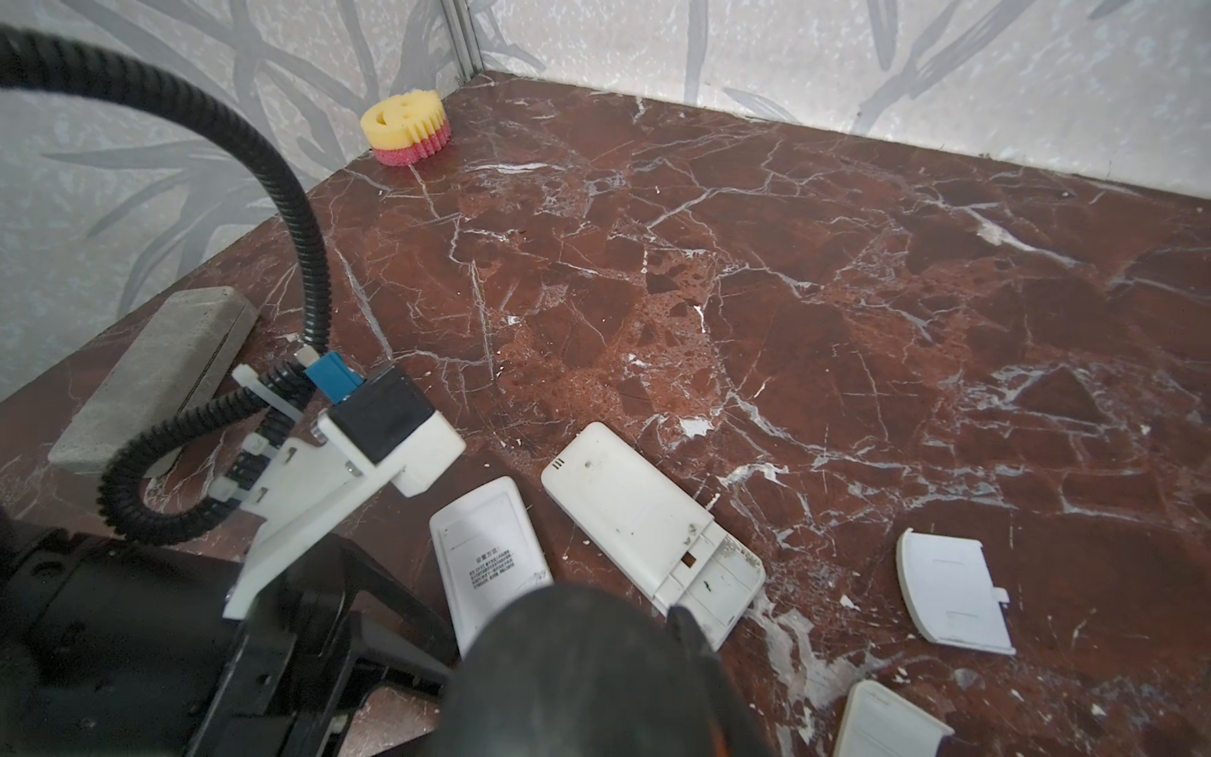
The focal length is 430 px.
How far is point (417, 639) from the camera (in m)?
0.223
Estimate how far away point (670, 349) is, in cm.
32.2
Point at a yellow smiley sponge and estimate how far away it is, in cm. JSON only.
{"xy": [405, 124], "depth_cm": 50.7}
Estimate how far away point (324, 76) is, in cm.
56.6
